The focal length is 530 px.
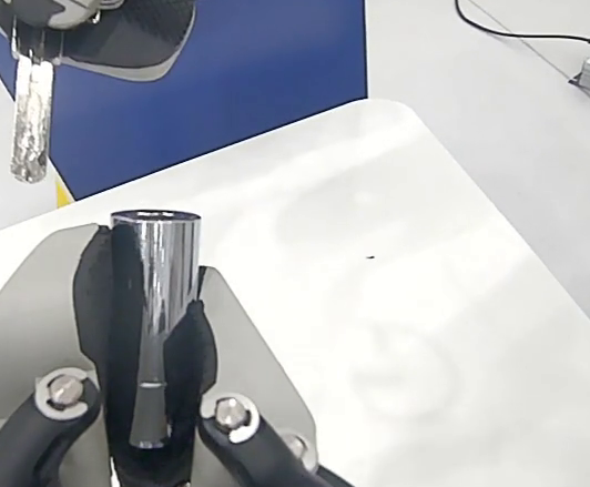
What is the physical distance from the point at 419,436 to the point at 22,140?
1.165 feet

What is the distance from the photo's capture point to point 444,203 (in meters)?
0.522

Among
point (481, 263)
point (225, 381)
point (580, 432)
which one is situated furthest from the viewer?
point (481, 263)

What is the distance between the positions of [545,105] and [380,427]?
1332mm

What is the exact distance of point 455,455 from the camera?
0.378 m

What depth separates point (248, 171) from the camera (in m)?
0.586

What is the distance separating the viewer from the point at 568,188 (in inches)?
52.49

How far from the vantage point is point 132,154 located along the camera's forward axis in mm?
658

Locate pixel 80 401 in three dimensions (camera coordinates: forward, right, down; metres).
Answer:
(0.081, -0.035, 0.026)

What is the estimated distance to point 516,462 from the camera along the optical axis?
0.372 meters

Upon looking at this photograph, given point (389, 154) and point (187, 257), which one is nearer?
point (187, 257)

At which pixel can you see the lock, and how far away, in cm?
(154,310), 10.5 cm

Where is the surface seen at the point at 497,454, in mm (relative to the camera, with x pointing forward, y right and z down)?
(376, 131, 138)

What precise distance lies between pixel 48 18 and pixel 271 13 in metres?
0.533

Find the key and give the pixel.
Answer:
[28, 115]

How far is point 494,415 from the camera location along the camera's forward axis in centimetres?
39.4

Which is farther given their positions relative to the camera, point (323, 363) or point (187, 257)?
point (323, 363)

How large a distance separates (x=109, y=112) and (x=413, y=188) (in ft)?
1.145

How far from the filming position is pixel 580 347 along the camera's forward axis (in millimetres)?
420
